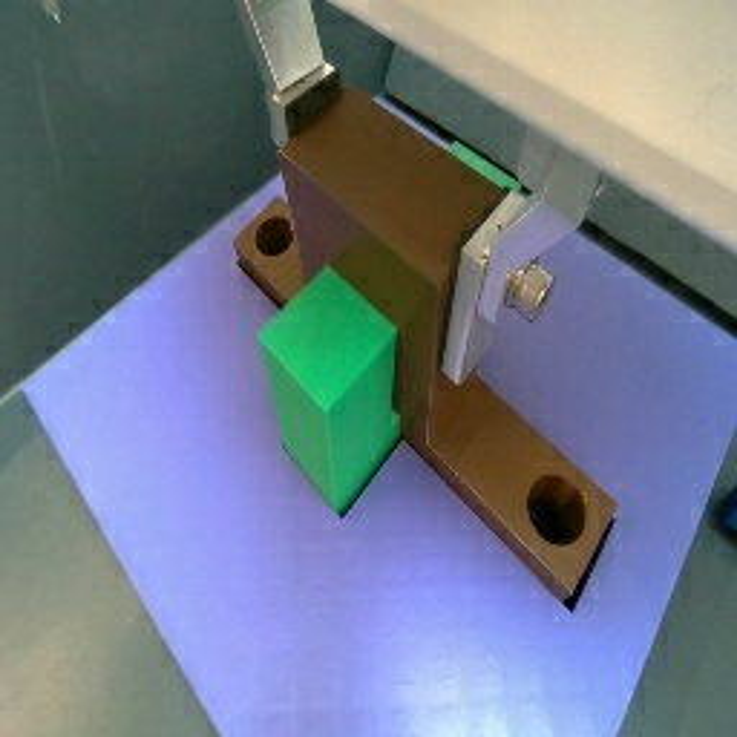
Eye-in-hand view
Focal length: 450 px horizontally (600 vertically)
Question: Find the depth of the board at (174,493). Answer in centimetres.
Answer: roughly 16.9 centimetres

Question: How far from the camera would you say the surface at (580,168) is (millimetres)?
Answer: roughly 88 millimetres

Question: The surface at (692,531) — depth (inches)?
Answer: roughly 6.4 inches

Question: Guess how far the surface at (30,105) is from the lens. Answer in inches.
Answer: roughly 8.7 inches

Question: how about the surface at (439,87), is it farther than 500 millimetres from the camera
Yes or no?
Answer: no

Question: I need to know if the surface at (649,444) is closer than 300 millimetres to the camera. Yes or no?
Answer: yes

